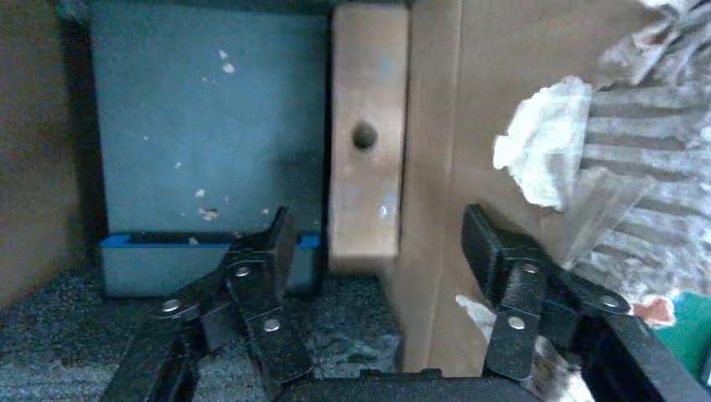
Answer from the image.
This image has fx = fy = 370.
How far back from the lens is the point at [162, 120]? Tell me briefly.
Estimated at 26.9 centimeters.
What distance is the point at [298, 172] from the camera at? Tell me briefly.
Depth: 29.0 centimeters.
Straight-line distance, the point at [611, 146] to the point at [633, 177]? Tell me briefly.
Best guess: 1.2 centimeters.
Guess how far the point at [54, 352] is from the lens. Tell me briefly.
Estimated at 21.2 centimeters.
How far off is the point at [611, 146] from whoever took this picture? Tell me briefly.
10.8 centimeters.
What's the distance from my viewpoint to the point at [633, 177]? Tell me briefly.
Somewhere near 10.1 centimeters.
Let me know whether the point at [516, 260] is farther from the camera than 7 centimeters.
Yes
Give me the range from the camera to the point at [541, 193]. Tell me briefly.
Maybe 12.7 centimeters.
